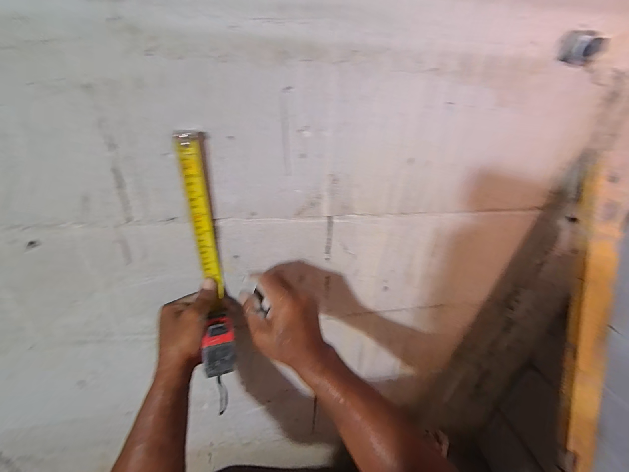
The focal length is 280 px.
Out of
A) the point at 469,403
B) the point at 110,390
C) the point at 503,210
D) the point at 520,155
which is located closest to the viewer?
the point at 520,155

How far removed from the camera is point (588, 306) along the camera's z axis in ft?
1.376

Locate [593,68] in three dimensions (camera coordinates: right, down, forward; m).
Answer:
(0.349, -0.209, 0.351)

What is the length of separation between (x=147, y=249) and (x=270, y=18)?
308 millimetres

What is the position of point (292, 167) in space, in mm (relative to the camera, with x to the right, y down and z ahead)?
(-27, -85, 349)

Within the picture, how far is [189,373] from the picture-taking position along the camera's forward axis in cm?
36.0

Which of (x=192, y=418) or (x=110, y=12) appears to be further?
(x=192, y=418)

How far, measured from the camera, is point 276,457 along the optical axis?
733 millimetres

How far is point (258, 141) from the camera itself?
0.329m

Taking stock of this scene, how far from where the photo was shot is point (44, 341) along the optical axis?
422 millimetres

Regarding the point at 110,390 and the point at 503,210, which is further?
the point at 110,390

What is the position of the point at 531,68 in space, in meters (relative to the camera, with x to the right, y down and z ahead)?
(0.258, -0.200, 0.333)

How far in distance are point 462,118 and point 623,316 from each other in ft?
1.582

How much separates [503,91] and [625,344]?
1.668 feet

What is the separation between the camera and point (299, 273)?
1.442 ft

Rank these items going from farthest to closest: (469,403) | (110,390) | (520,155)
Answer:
(469,403)
(110,390)
(520,155)

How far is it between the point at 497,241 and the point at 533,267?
0.418ft

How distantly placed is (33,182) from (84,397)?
41.0cm

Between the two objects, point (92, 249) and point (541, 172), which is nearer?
point (92, 249)

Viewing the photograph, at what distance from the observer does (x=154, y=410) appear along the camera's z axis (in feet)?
1.028

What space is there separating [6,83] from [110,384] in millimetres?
476

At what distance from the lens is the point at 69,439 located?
1.765 ft

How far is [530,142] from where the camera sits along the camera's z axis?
38.8cm
